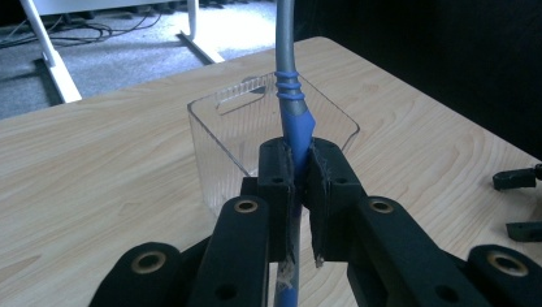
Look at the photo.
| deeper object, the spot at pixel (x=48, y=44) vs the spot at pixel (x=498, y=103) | spot at pixel (x=48, y=44) |
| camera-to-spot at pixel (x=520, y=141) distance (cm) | 103.4 |
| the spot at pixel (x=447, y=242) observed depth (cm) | 29.3 |
